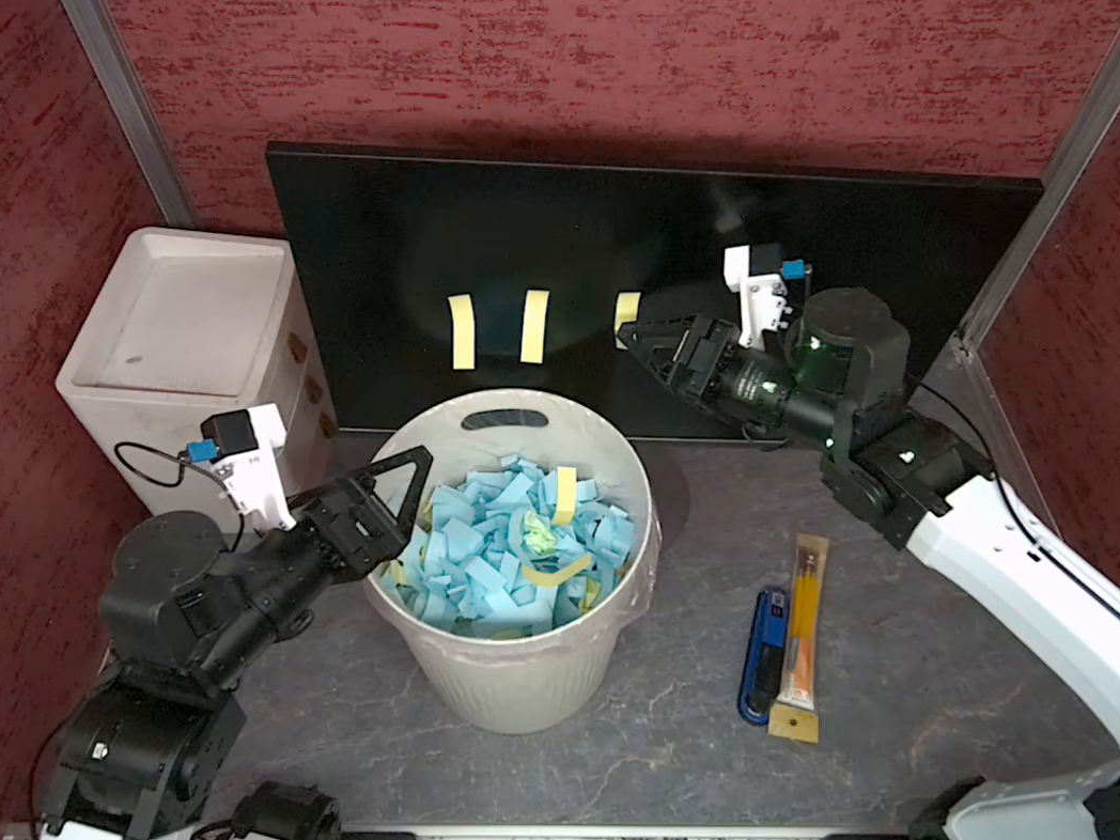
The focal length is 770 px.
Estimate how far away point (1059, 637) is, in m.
0.459
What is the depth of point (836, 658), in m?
0.901
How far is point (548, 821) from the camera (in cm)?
78.9
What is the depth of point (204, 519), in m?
0.455
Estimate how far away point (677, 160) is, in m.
1.031
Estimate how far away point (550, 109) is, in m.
0.977
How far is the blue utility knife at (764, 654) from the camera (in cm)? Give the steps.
Edge pixels: (753, 722), (775, 587)
Actual size: about 15.0 cm
Apparent size = sqrt((775 - 753)^2 + (722 - 587)^2) = 137 px
Depth = focal length * actual size / apparent size = 770 * 15.0 / 137 = 84.3 cm
